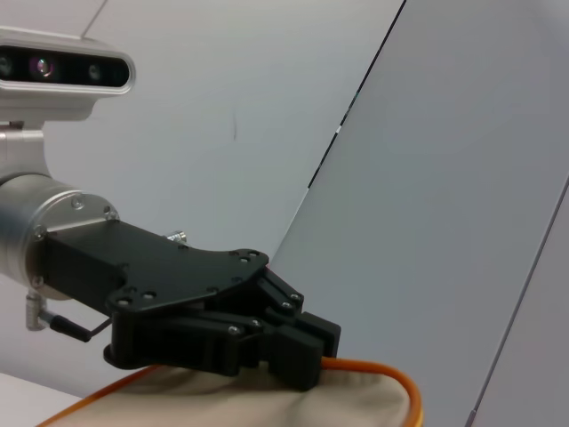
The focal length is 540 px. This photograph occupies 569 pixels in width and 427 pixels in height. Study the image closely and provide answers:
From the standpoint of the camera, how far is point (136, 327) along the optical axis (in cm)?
18.6

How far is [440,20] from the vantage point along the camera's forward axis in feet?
2.775

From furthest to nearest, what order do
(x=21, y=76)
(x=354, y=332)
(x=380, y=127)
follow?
(x=380, y=127) → (x=354, y=332) → (x=21, y=76)

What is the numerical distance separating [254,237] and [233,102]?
8.48 inches

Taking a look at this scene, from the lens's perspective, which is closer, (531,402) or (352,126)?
(531,402)

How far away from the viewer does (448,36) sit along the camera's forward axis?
81.6cm

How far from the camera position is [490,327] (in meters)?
0.569

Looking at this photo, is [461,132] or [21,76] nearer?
[21,76]

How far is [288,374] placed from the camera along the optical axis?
19.1 centimetres

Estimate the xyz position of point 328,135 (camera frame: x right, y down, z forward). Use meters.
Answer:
(0.064, -0.134, 0.913)

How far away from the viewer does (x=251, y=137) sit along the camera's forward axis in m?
0.837

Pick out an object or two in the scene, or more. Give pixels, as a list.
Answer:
- beige fabric (268,401)

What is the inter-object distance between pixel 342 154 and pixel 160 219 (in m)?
0.307

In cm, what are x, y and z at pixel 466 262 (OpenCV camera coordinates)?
(20.2, 5.5, 62.3)

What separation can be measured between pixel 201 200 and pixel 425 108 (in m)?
0.357

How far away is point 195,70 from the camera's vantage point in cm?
77.4

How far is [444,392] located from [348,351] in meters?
0.144

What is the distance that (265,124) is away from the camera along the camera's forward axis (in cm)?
84.6
